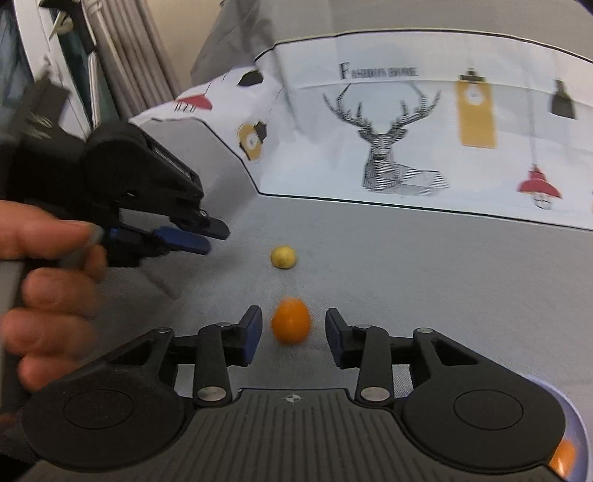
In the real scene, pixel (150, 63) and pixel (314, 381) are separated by 0.927 m, point to point.
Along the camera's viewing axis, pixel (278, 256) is 0.296 m out.
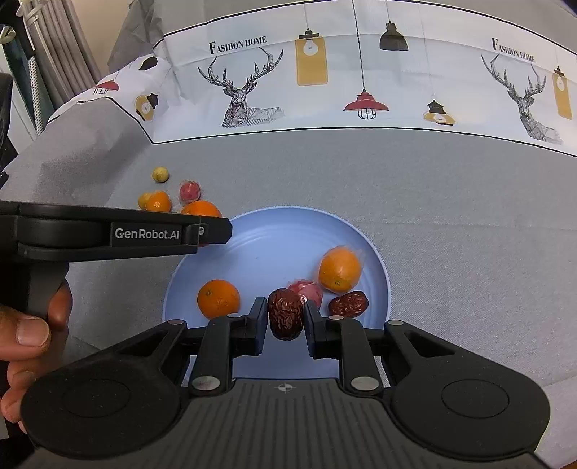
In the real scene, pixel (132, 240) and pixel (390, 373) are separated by 0.108 m, point to point.
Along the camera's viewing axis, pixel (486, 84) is 0.361 m out.
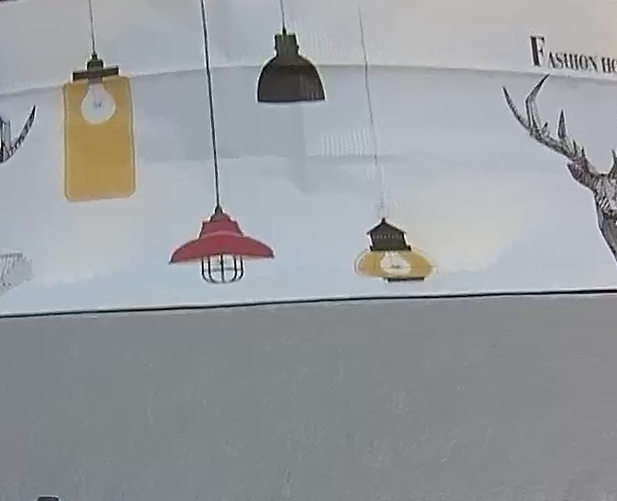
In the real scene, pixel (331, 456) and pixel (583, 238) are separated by 0.346 m, point to point.
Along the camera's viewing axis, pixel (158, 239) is 0.549 m out.
